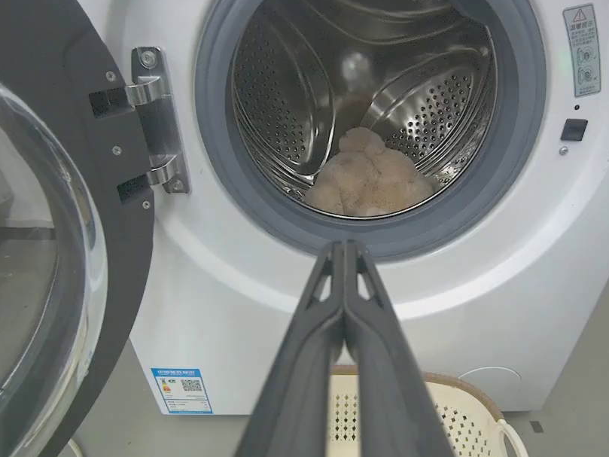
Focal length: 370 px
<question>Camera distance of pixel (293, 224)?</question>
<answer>About 431 millimetres.</answer>
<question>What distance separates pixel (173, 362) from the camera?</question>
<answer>Maybe 533 millimetres.</answer>
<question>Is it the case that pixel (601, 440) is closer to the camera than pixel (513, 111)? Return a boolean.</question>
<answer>false</answer>
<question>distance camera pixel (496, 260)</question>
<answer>Around 420 millimetres.</answer>
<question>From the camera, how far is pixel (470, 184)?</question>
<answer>410 millimetres or so.</answer>
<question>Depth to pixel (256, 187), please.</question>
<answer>The camera is 420 millimetres from pixel (256, 187).</answer>
